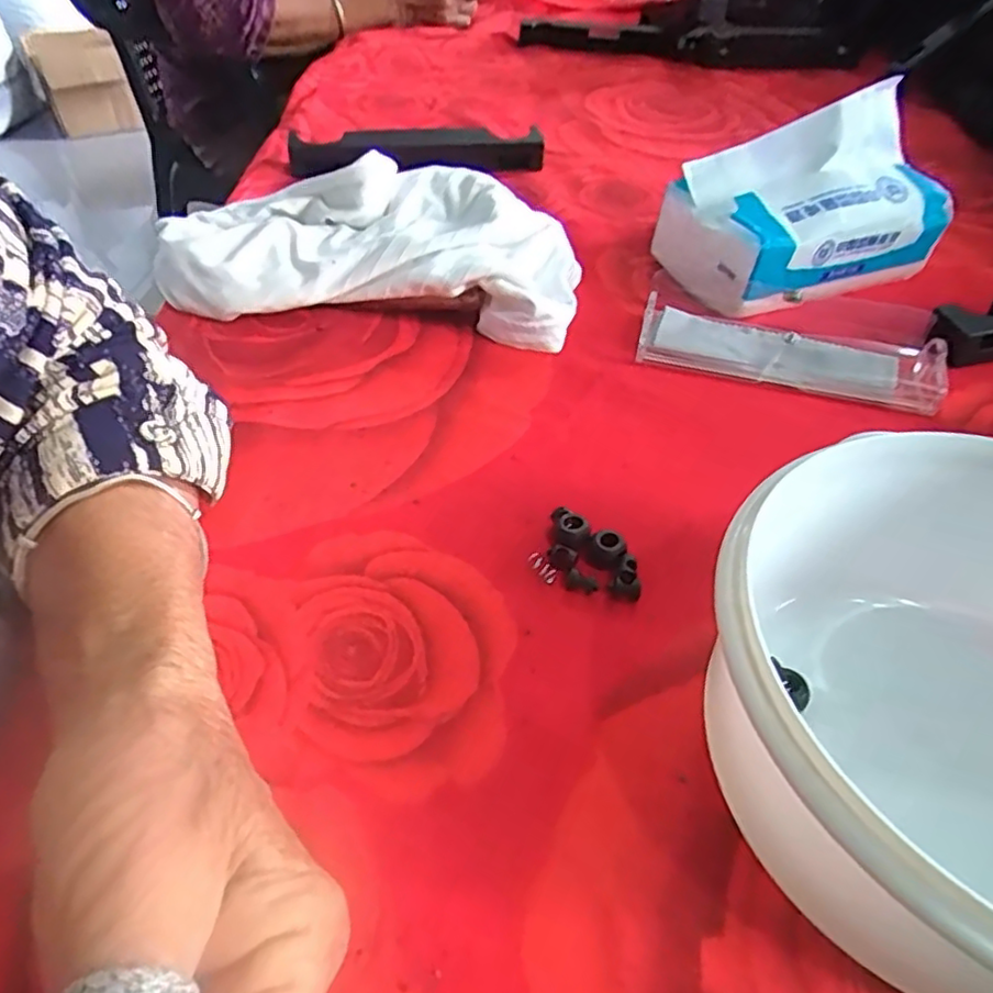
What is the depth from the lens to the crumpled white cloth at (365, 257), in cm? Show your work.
Opposite edges: (155, 224), (581, 268)
Actual size across the line of sight ≈ 24.8 cm
Size in the image = √((581 - 155)² + (268 - 224)²) = 428 px
Focal length ≈ 690 px
Depth = focal length × actual size / size in the image = 690 × 24.8 / 428 = 40.0 cm
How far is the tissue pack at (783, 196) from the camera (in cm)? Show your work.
Opposite edges: (669, 276), (919, 171)
Actual size across the line of sight ≈ 16.8 cm
Size in the image = √((919 - 669)² + (276 - 171)²) = 271 px
Depth = focal length × actual size / size in the image = 690 × 16.8 / 271 = 42.8 cm
